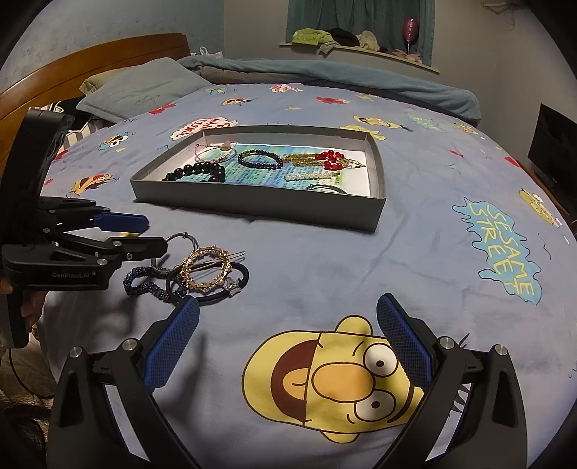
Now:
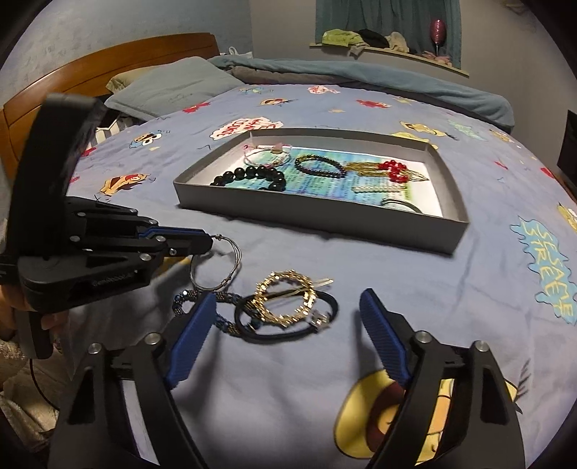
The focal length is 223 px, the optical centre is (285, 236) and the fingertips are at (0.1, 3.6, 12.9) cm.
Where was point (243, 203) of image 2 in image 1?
[185, 194]
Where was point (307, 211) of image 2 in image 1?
[238, 198]
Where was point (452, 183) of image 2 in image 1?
[380, 166]
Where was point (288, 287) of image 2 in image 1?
[209, 260]
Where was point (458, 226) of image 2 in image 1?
[376, 203]
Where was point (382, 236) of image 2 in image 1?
[306, 217]
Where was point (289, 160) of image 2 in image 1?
[234, 155]
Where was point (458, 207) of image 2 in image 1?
[380, 187]
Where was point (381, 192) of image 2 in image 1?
[311, 179]
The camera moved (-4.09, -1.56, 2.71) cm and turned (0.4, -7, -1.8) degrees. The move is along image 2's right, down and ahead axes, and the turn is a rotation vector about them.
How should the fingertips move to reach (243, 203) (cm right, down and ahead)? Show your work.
Same point in image 1: (185, 194)
Lens distortion: too large to triangulate
Estimated depth ≈ 19.9 cm
Right of the camera = (x − centre x) × depth ÷ focal length = (243 − 285) × 19.9 ÷ 223 = -3.7 cm
Down from the camera = (y − centre y) × depth ÷ focal length = (203 − 236) × 19.9 ÷ 223 = -2.9 cm
From the fingertips = (right, down, depth) − fingertips = (-3.7, -2.9, 19.9) − (0.1, 3.6, 12.9) = (-3.8, -6.5, 7.0) cm
Is that point where the fingertips would close? no
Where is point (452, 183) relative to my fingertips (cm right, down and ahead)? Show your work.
Same point in image 1: (380, 166)
Lens distortion: too large to triangulate
Estimated depth ≈ 17.4 cm
Right of the camera ≈ 17.0 cm
Down from the camera ≈ -5.4 cm
From the fingertips = (right, down, depth) − fingertips = (17.0, -5.4, 17.4) − (0.1, 3.6, 12.9) = (16.9, -9.0, 4.5) cm
Is that point where the fingertips would close? no
